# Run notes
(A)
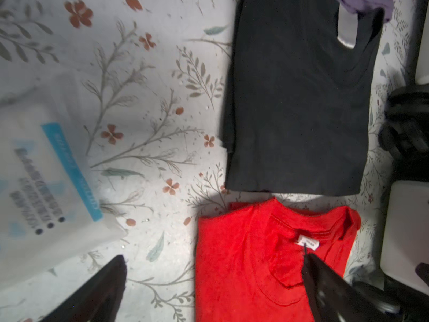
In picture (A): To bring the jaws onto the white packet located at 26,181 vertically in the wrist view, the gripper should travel 3.4 centimetres up.
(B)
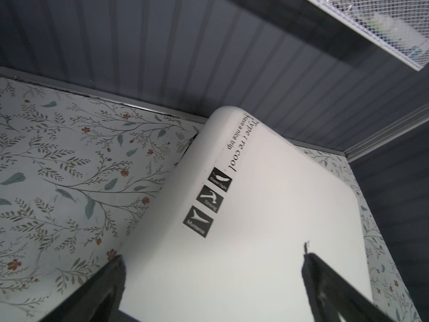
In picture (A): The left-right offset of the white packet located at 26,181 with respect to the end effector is 10.1 centimetres to the left.
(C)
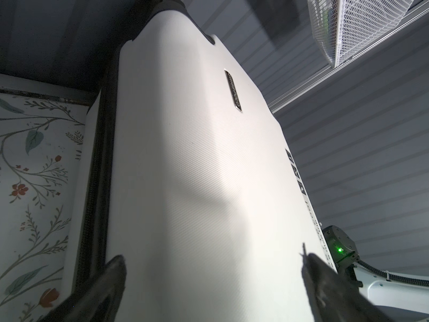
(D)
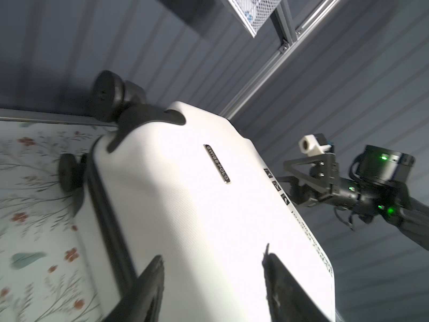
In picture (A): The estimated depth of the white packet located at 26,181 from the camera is 9.8 centimetres.
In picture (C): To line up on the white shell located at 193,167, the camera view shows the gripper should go up.
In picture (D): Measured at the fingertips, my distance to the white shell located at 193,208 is 7.9 centimetres.
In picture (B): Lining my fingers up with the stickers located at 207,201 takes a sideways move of 0.6 centimetres to the left.
